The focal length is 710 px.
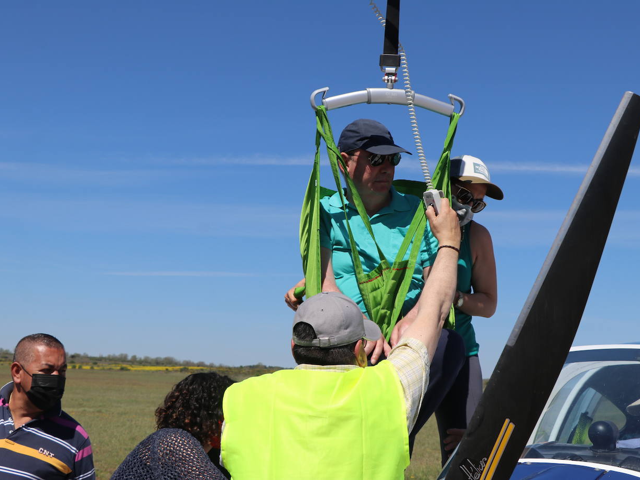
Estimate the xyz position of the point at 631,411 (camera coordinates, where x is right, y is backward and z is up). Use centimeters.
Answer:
(156, -352, -86)

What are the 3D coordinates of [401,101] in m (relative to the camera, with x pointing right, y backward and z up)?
(0.43, -3.75, 0.73)

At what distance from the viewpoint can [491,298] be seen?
3.86 m

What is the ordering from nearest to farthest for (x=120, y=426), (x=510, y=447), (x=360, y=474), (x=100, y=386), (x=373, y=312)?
(x=360, y=474), (x=510, y=447), (x=373, y=312), (x=120, y=426), (x=100, y=386)

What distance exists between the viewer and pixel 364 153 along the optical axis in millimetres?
3756

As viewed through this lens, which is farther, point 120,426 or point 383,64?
point 120,426

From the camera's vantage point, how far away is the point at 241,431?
2.42 m

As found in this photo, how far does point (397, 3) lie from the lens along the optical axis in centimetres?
378

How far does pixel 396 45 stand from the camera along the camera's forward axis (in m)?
3.74

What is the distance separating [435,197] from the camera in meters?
3.23

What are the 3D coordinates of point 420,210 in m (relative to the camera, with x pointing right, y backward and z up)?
(0.50, -3.49, 0.15)

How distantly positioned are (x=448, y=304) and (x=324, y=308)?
0.55 meters

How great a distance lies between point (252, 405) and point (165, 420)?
1.60m

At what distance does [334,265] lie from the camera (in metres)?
3.76

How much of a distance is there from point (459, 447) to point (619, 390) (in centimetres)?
143

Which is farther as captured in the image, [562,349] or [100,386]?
[100,386]

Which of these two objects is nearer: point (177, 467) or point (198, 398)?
point (177, 467)

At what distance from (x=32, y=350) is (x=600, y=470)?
136 inches

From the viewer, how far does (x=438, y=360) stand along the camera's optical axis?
3.35 metres

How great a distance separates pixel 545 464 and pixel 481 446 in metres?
0.77

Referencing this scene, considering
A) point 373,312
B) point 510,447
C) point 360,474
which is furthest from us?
point 373,312

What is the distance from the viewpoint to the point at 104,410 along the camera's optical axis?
3067 cm

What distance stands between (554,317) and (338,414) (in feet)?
3.36
